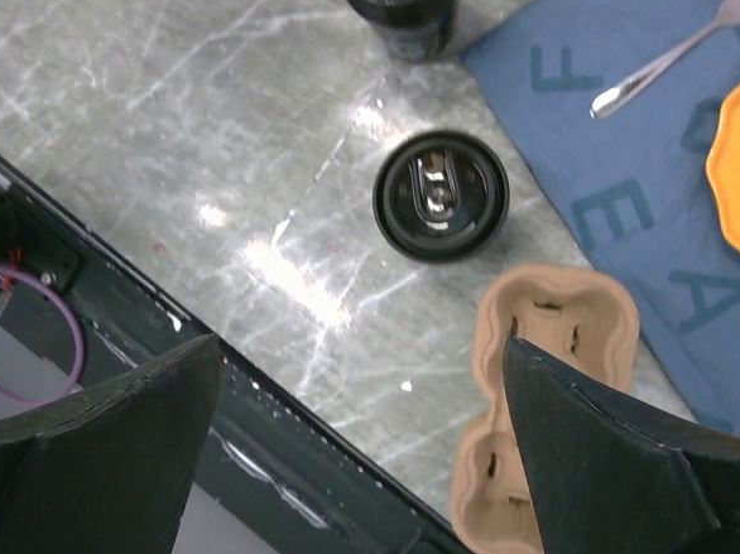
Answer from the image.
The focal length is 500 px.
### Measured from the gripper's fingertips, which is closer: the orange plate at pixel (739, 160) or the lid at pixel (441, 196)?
lid

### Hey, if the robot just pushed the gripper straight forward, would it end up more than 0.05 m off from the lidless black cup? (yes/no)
no

